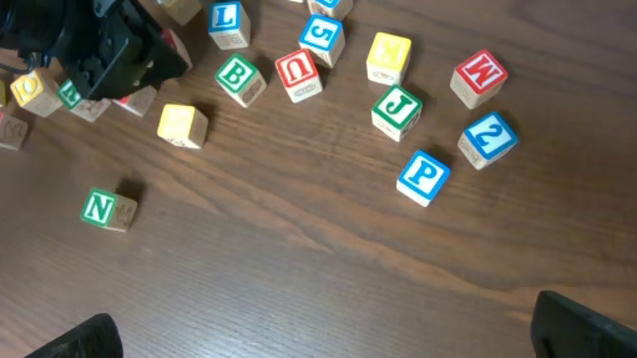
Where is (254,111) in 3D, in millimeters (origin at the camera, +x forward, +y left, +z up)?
(379, 59, 63)

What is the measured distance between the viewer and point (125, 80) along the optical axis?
0.314m

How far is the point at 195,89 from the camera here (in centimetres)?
39.5

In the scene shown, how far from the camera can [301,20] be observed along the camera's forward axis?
39.3cm

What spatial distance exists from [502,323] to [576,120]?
174mm

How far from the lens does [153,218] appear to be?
37.0cm

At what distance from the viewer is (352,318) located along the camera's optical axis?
0.322 metres

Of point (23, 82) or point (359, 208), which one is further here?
point (23, 82)

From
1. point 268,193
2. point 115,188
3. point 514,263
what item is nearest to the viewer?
point 514,263

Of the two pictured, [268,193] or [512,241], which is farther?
[268,193]

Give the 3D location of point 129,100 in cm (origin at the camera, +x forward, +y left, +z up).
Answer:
(37.2, 17.5, 7.2)

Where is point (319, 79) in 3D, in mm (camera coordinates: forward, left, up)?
(376, -1, 92)

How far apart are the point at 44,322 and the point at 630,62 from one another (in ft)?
1.835

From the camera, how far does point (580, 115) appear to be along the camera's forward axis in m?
0.331

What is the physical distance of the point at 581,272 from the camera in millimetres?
304

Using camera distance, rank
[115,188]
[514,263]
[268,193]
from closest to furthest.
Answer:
[514,263]
[268,193]
[115,188]

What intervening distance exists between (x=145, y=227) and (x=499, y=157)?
316mm

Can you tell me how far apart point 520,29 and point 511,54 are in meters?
0.025

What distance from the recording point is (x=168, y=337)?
34.2cm

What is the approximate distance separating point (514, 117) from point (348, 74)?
14.7cm

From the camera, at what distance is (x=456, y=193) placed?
1.090 feet

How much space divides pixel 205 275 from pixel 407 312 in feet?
0.569
